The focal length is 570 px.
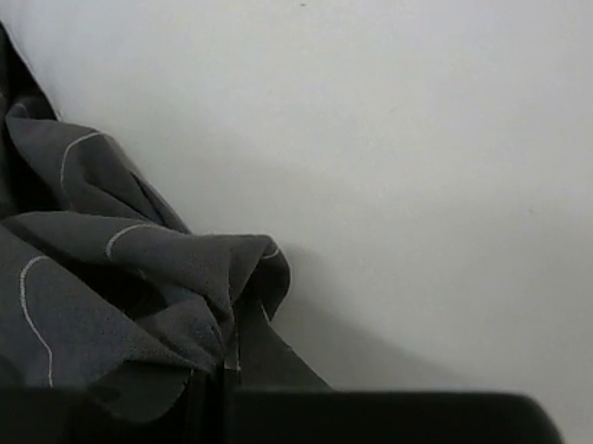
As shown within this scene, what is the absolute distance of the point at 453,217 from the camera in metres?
0.152

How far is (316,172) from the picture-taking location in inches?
6.33

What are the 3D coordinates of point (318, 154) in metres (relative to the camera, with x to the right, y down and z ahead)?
(0.006, -0.019, 0.161)

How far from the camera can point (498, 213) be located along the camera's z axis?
15.0 cm

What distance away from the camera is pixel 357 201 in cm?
15.7

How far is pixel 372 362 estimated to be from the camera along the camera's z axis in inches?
6.28

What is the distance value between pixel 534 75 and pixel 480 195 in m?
0.034

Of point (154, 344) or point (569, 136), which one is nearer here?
point (154, 344)

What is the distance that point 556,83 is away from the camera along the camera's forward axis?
15.1cm

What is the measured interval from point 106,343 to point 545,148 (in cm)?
11.8

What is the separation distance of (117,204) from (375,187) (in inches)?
3.27

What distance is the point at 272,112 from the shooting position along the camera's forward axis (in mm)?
165

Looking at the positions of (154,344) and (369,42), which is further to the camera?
(369,42)

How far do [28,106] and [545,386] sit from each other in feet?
0.734

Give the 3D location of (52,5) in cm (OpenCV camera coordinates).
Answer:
(-9.5, -8.5, 21.3)

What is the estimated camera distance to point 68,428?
0.032 m
